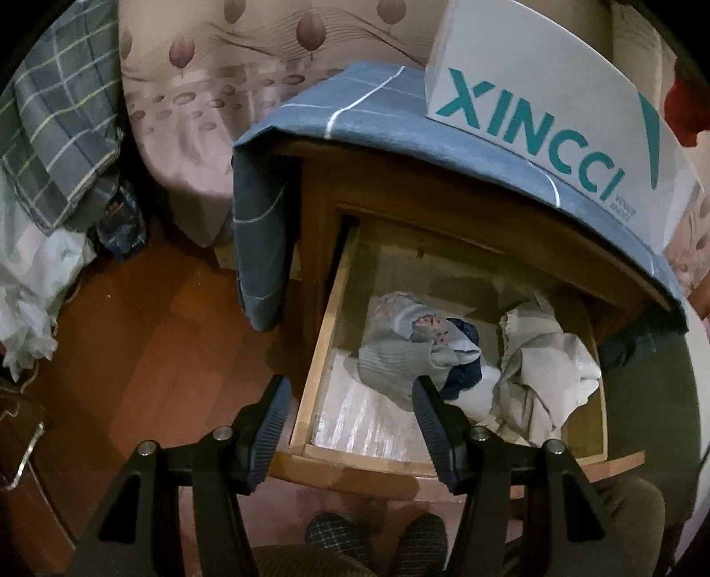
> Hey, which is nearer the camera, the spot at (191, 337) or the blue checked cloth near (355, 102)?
blue checked cloth near (355, 102)
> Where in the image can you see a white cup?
can't see any white cup
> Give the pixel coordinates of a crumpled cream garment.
(546, 368)
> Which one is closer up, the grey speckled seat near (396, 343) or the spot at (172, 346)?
grey speckled seat not found
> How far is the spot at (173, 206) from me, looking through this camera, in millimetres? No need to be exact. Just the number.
589
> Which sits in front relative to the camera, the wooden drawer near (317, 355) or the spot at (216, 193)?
wooden drawer near (317, 355)
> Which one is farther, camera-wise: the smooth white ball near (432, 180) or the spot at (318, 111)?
not in the image
